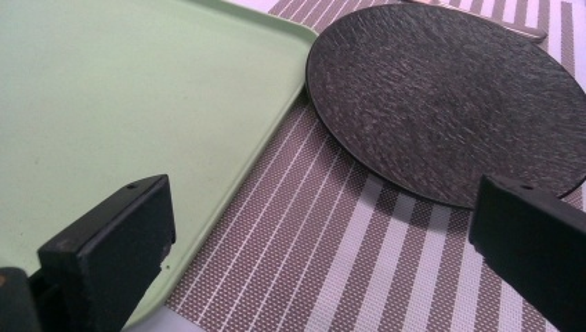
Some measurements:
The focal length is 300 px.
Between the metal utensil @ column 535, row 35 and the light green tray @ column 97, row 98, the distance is 40.1cm.
